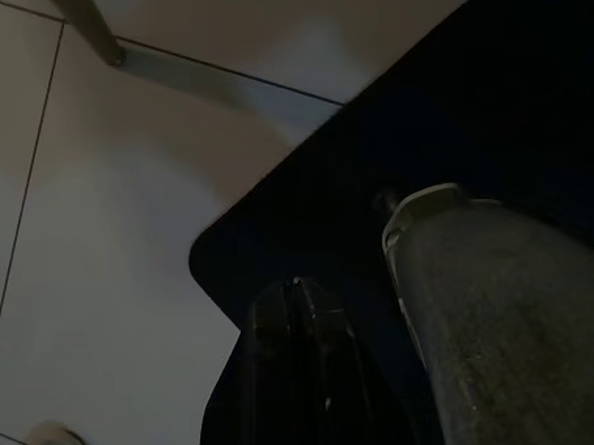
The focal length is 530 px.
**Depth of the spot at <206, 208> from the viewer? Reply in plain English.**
From the lens, the spot at <206, 208> is about 588 millimeters away.

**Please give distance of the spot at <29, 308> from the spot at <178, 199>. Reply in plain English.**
The direct distance between the spot at <29, 308> and the spot at <178, 199> works out to 237 millimeters.

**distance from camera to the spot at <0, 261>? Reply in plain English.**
Seen from the camera, the spot at <0, 261> lies at a depth of 610 millimeters.

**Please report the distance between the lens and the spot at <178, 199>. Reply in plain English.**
The depth at the spot at <178, 199> is 588 millimeters.

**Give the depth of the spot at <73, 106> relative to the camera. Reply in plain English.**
The spot at <73, 106> has a depth from the camera of 578 millimeters.

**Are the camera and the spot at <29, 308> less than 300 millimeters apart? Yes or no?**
No

